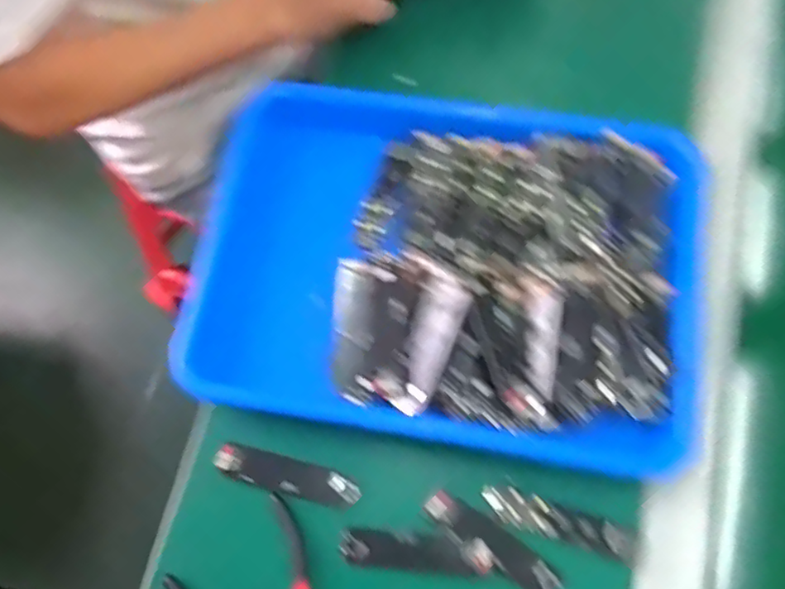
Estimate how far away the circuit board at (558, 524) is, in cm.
40.1
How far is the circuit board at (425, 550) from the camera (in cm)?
40.0
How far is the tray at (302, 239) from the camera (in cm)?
43.9
